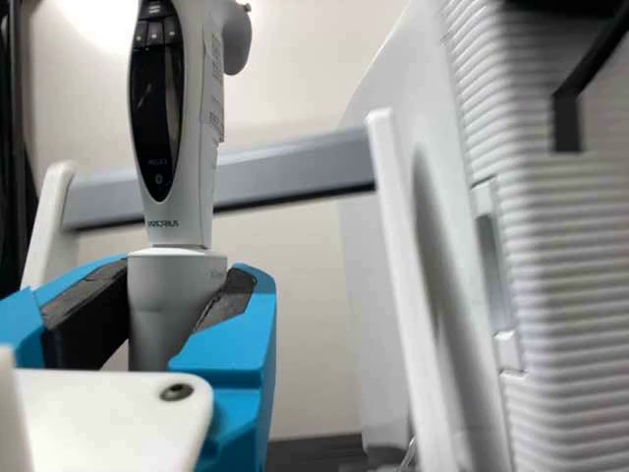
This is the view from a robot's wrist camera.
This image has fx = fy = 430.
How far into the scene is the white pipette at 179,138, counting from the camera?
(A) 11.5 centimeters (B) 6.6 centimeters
A
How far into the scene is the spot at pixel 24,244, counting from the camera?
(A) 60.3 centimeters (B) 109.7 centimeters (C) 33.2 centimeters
B
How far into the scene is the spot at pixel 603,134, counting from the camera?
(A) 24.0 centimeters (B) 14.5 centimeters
A
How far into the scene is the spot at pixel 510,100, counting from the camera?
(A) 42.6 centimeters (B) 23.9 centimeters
B
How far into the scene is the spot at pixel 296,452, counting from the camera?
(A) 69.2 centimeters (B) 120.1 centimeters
A
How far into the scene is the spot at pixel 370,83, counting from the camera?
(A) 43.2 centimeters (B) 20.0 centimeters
A
